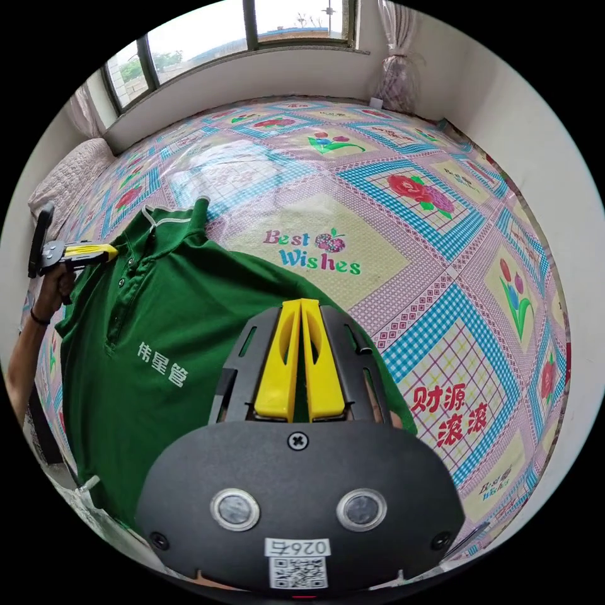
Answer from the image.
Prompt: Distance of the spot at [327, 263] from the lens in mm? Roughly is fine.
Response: 223 mm

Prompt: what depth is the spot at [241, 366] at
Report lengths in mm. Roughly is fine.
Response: 75 mm

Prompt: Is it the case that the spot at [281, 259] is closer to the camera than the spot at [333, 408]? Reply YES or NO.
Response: NO

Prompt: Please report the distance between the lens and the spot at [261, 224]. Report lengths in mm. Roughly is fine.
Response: 251 mm

